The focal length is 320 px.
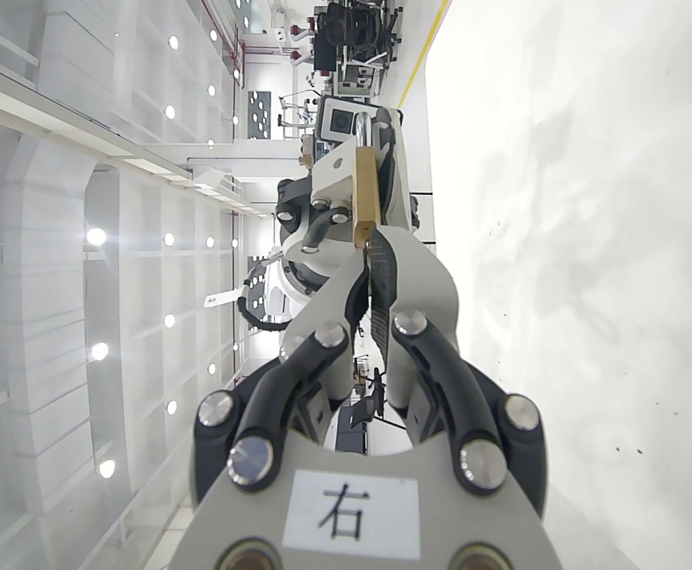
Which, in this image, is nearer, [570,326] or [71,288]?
[570,326]

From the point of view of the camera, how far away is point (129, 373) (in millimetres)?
4254

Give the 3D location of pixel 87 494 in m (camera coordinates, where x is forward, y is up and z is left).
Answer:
(3.596, -2.363, 2.892)

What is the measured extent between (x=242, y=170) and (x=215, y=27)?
3.091 m

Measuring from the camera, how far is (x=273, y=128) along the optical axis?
601.4 cm

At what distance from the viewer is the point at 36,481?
297.8 cm

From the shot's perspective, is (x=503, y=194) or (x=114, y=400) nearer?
(x=503, y=194)

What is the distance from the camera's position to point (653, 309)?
18.0 cm

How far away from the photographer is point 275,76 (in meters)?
5.780

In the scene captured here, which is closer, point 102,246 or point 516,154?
point 516,154

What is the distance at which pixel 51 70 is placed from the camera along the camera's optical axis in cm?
279.5

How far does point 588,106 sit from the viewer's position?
20.3 centimetres

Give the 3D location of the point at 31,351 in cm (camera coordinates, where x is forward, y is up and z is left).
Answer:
(293.1, -65.0, 297.3)

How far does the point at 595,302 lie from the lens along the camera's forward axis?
0.227 meters

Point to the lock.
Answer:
(365,194)

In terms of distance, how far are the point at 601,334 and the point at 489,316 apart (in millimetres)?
175

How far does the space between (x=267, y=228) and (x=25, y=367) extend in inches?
179.92

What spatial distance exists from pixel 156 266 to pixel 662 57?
535.2 cm
